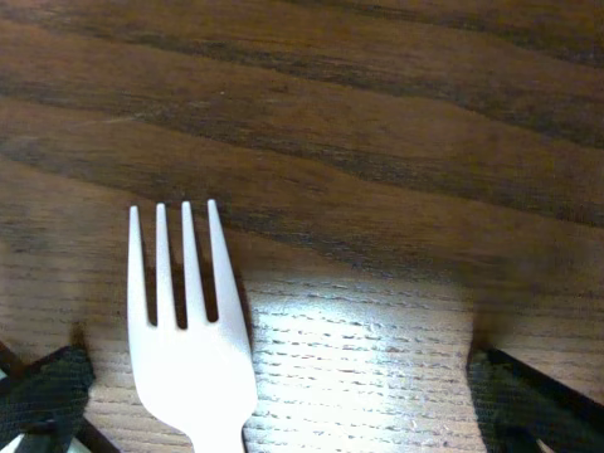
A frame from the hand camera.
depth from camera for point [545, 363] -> 10.0 cm.
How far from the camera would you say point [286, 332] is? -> 9.3 cm.
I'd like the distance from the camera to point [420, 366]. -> 9.8 cm.
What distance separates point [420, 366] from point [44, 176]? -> 9.2 cm.
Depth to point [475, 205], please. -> 8.5 cm.
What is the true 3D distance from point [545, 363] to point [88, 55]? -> 11.9 cm.
